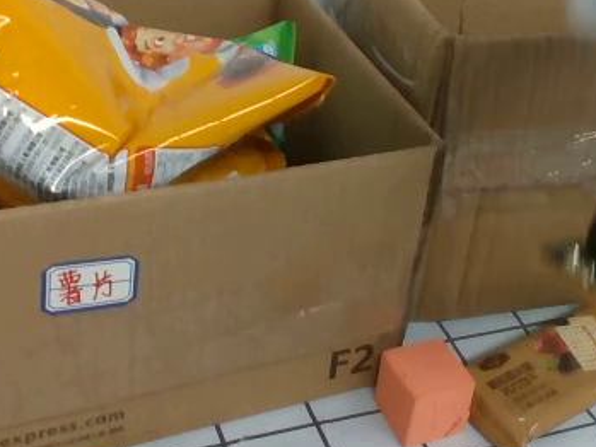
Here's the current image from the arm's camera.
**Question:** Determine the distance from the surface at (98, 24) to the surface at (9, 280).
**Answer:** 11 cm

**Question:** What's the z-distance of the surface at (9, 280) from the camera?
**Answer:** 41 cm

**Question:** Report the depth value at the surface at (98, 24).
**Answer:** 43 cm

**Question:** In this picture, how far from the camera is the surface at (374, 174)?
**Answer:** 46 cm

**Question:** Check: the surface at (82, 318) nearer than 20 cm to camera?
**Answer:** no

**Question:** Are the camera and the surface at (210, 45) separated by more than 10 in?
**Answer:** yes

